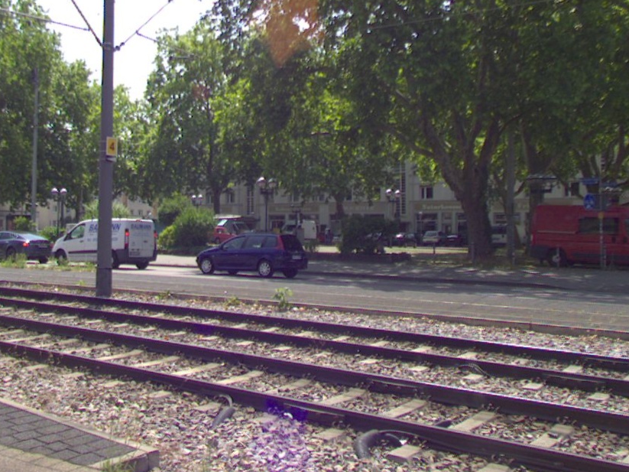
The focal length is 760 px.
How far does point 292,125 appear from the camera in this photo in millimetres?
40795

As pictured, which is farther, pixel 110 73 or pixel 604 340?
pixel 110 73

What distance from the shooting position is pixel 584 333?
39.4 feet

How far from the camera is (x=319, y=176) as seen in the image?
63.6m

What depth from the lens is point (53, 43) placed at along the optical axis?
192ft

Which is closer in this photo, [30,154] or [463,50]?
[463,50]

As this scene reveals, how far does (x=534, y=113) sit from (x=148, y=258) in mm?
17286

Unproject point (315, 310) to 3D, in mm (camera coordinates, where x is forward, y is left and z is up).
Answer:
(14164, 34, -1319)

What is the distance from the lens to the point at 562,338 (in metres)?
11.7

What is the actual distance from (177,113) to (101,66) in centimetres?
5902

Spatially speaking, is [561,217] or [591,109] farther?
[591,109]

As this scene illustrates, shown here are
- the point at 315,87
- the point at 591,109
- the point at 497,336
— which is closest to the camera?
the point at 497,336

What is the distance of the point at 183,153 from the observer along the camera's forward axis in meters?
74.8

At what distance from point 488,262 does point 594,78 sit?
8008 millimetres

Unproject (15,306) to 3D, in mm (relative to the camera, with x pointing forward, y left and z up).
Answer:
(13777, 5623, -1311)

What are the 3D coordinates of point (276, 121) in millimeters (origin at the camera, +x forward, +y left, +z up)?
(33376, 1724, 4869)

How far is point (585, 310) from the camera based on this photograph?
14434mm

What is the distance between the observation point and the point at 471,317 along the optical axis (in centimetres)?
1291

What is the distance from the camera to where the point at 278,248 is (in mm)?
24640

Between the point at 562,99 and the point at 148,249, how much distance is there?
15.5 meters

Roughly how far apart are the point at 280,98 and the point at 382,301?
20.3 metres

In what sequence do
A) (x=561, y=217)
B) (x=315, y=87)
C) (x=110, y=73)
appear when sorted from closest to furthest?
(x=110, y=73) < (x=561, y=217) < (x=315, y=87)

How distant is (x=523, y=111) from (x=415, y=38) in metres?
10.5
